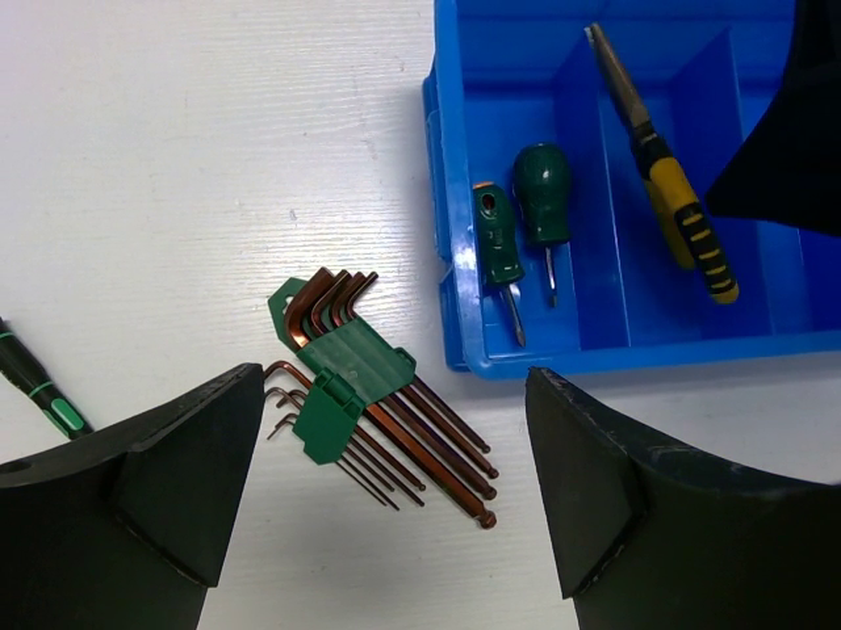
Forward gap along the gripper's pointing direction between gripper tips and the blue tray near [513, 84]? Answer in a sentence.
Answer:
Ignoring sideways offset, the blue tray near [513, 84] is ahead of the fingertips along the approach axis by 24.6 cm.
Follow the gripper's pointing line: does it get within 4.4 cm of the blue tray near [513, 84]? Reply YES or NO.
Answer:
NO.
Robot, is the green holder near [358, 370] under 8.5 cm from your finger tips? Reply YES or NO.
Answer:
NO.
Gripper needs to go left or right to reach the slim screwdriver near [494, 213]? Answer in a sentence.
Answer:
In this image, the slim screwdriver near [494, 213] sits on the gripper's right.
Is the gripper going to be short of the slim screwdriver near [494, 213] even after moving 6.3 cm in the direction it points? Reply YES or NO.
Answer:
YES.
